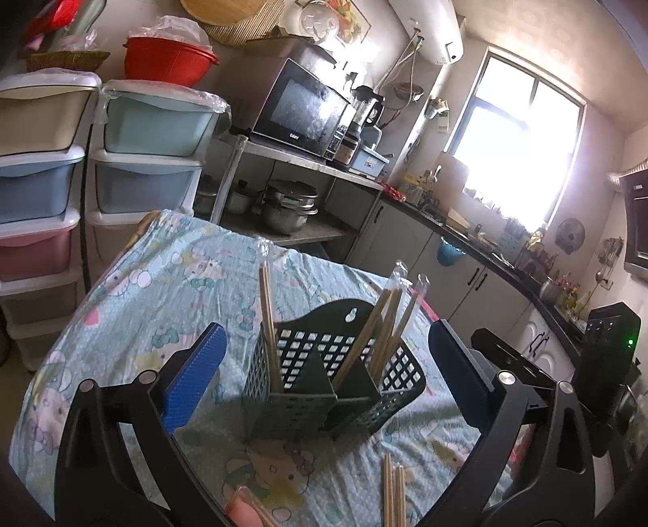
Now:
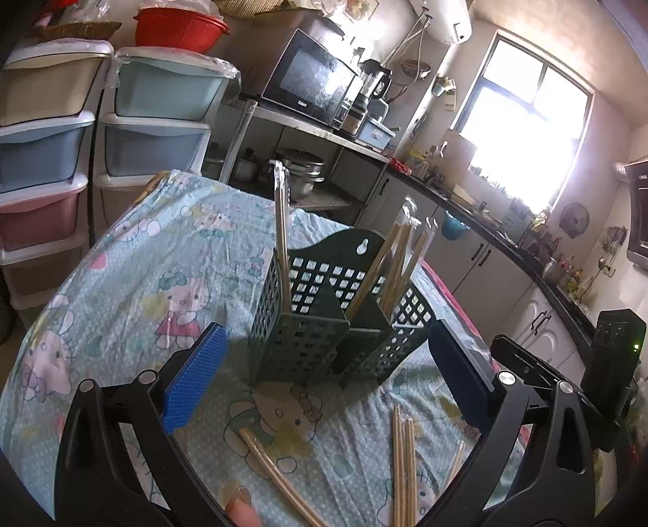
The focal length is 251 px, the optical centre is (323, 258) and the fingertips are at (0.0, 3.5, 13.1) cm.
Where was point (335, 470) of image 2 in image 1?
[327, 517]
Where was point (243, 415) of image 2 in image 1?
[239, 471]
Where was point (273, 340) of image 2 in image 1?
[265, 411]
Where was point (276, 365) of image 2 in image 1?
[268, 427]
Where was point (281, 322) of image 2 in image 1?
[270, 399]
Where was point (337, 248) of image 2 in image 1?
[325, 318]
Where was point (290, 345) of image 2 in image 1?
[281, 414]
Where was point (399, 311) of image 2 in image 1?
[389, 369]
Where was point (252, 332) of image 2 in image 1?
[245, 391]
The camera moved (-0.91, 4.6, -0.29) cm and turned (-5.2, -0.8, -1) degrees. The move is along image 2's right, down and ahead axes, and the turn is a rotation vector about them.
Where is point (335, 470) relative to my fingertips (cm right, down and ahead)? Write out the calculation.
In image 1: (327, 517)
Lens distortion: too large to triangulate
Estimated depth: about 17.1 cm
Right of the camera: about 1.2 cm
Down from the camera: about 19.8 cm
From the fingertips = (right, down, depth) - fingertips = (1.2, 19.8, 17.1) - (0.0, 3.5, 13.1) = (1.2, 16.3, 4.0) cm
Is that point where the fingertips would close? no
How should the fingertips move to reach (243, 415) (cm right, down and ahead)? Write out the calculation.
In image 1: (239, 471)
Lens distortion: too large to triangulate
Estimated depth: about 18.7 cm
Right of the camera: about -7.3 cm
Down from the camera: about 14.3 cm
From the fingertips = (right, down, depth) - fingertips = (-7.3, 14.3, 18.7) - (0.0, 3.5, 13.1) = (-7.3, 10.8, 5.6) cm
Is that point where the fingertips would close? no
